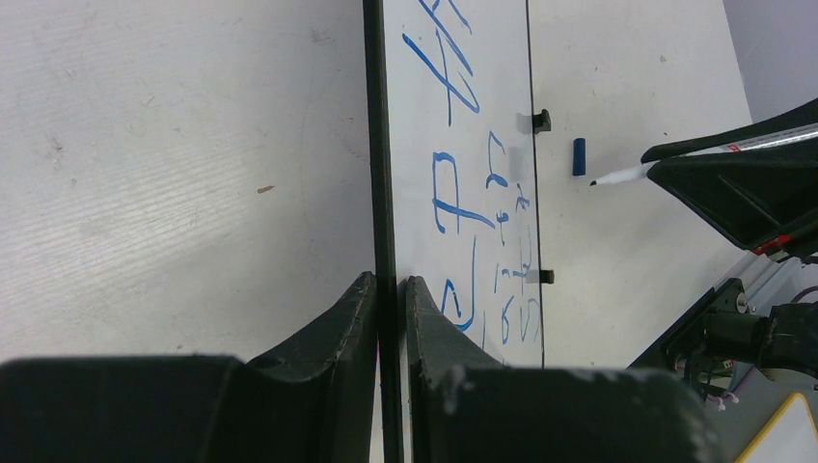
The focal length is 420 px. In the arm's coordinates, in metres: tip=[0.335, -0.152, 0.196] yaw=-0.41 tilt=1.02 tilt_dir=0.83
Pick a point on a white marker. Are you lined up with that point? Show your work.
White marker: at (799, 134)
Spot straight below the gripper: (286, 268)
Offset right in the image: about 0.244 m
Offset up in the image: about 0.081 m
Image right, in the arm's axes = (cos(yaw), sin(yaw)) = (cos(-0.41), sin(-0.41)) = (0.917, -0.399)
Image up, in the arm's axes = (-sin(yaw), cos(yaw)) = (0.399, 0.917)
Move = offset right * image right + offset up * image up = 0.244 * (0.917, -0.399) + 0.081 * (0.399, 0.917) = (0.256, -0.023) m
Target = tip + move = (0.335, -0.152) + (0.256, -0.023) = (0.591, -0.175) m
Distance to move = sqrt(0.256^2 + (-0.023)^2) = 0.257 m
Lined up (within 0.02 m)? 0.257 >= 0.02, so no
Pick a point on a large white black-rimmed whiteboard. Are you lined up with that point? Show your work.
Large white black-rimmed whiteboard: at (455, 42)
Spot straight below the gripper: (286, 268)
Offset right in the image: about 0.049 m
Offset up in the image: about 0.116 m
Image right, in the arm's axes = (cos(yaw), sin(yaw)) = (cos(-0.41), sin(-0.41)) = (0.917, -0.399)
Image up, in the arm's axes = (-sin(yaw), cos(yaw)) = (0.399, 0.917)
Move = offset right * image right + offset up * image up = 0.049 * (0.917, -0.399) + 0.116 * (0.399, 0.917) = (0.091, 0.087) m
Target = tip + move = (0.335, -0.152) + (0.091, 0.087) = (0.426, -0.065) m
Distance to move = sqrt(0.091^2 + 0.087^2) = 0.126 m
Lined up (within 0.02 m)? 0.126 >= 0.02, so no
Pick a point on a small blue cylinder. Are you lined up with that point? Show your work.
Small blue cylinder: at (581, 140)
Spot straight below the gripper: (286, 268)
Offset right in the image: about 0.310 m
Offset up in the image: about 0.138 m
Image right, in the arm's axes = (cos(yaw), sin(yaw)) = (cos(-0.41), sin(-0.41)) = (0.917, -0.399)
Image up, in the arm's axes = (-sin(yaw), cos(yaw)) = (0.399, 0.917)
Move = offset right * image right + offset up * image up = 0.310 * (0.917, -0.399) + 0.138 * (0.399, 0.917) = (0.339, 0.003) m
Target = tip + move = (0.335, -0.152) + (0.339, 0.003) = (0.674, -0.149) m
Distance to move = sqrt(0.339^2 + 0.003^2) = 0.339 m
Lined up (within 0.02 m)? 0.339 >= 0.02, so no
